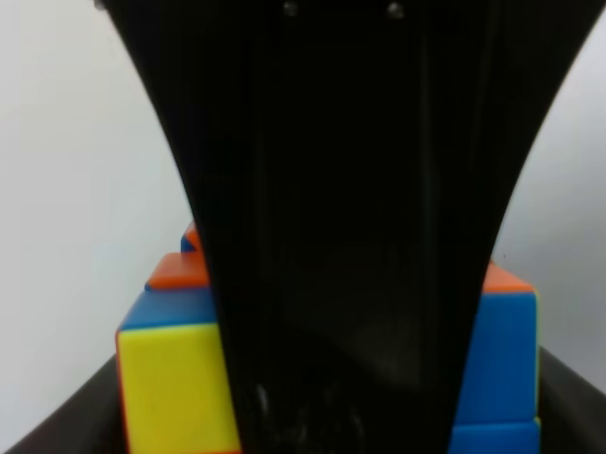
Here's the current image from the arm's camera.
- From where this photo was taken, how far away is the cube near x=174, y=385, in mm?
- Its depth is about 85 mm.
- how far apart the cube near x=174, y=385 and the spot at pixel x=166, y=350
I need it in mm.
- Looks like 5 mm.
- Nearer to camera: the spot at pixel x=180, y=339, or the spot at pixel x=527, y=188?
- That's the spot at pixel x=180, y=339.
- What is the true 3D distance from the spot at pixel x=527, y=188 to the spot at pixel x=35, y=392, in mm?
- 292 mm
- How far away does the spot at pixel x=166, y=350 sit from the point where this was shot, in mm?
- About 84 mm.
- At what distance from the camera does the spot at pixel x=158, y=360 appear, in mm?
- 84 mm or so.
